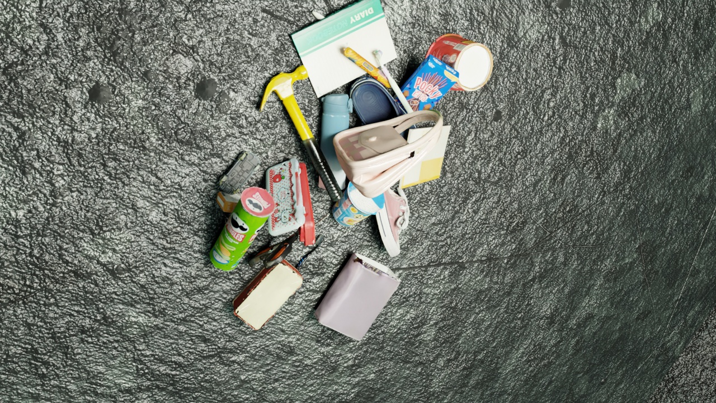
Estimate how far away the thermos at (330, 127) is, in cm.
117.4
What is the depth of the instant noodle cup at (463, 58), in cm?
122.3
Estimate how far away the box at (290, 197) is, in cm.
110.6
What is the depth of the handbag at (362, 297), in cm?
133.1
